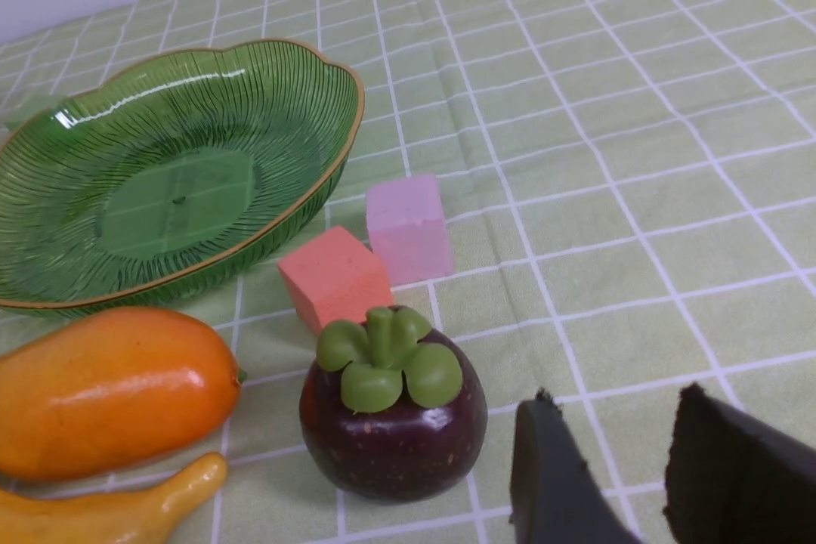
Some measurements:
With focus locked on the pink cube at (404, 206), does the mangosteen at (391, 401) sit in front of the focus or behind the focus? Answer: in front of the focus
To bring the camera into contact with one of the mangosteen at (391, 401) or the pink cube at (404, 206), which needs more travel? Answer: the pink cube
